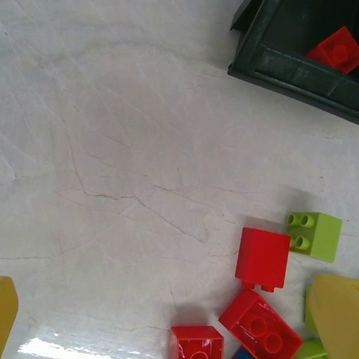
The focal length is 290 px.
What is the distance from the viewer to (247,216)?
231 mm

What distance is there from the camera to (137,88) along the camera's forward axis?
219 millimetres

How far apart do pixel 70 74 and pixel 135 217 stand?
4.46 inches

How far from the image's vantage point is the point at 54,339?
0.187m

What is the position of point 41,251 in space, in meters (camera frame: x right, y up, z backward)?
(-0.092, -0.048, -0.190)

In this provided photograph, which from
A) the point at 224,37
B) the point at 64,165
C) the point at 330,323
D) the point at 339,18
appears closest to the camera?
the point at 330,323

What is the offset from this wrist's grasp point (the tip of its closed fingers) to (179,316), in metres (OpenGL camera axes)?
(0.006, -0.063, -0.117)

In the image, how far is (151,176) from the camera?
21.5 cm

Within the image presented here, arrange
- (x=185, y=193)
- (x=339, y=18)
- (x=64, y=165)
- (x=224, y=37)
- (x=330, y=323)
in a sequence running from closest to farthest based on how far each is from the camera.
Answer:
1. (x=330, y=323)
2. (x=64, y=165)
3. (x=185, y=193)
4. (x=224, y=37)
5. (x=339, y=18)

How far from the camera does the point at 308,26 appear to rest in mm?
261

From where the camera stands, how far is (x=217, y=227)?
0.733 ft

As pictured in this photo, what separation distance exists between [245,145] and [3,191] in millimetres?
179

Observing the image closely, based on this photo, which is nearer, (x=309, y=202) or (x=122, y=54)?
(x=122, y=54)

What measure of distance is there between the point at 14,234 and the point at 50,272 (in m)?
0.034

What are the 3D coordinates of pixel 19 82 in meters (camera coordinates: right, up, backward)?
(-0.112, 0.068, -0.197)

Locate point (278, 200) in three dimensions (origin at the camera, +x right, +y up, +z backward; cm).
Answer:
(7.9, -1.7, -23.9)

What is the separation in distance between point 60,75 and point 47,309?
162mm

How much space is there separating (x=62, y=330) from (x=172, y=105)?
176mm

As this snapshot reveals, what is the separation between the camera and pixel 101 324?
0.641 feet

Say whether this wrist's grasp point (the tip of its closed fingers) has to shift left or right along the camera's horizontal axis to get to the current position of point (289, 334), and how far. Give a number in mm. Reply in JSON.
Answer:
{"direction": "right", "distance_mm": 82}

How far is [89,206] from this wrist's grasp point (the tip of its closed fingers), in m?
0.124

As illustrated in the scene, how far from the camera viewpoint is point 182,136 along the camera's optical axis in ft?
0.735

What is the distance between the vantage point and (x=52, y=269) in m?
0.191

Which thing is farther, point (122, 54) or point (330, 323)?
point (122, 54)

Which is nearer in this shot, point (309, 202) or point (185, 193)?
point (185, 193)

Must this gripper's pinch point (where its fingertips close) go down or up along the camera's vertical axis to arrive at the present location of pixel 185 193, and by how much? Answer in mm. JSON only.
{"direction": "up", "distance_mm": 25}

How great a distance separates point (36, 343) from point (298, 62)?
0.844 ft
